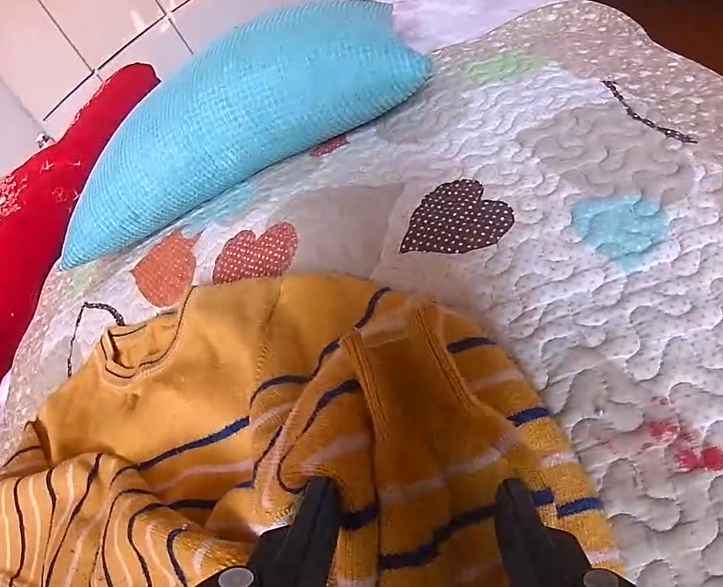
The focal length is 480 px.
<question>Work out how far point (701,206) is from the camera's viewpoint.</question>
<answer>8.2 in.</answer>
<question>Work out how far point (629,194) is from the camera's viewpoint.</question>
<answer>9.4 in.</answer>
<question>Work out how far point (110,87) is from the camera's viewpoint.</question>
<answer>37.0 in.</answer>
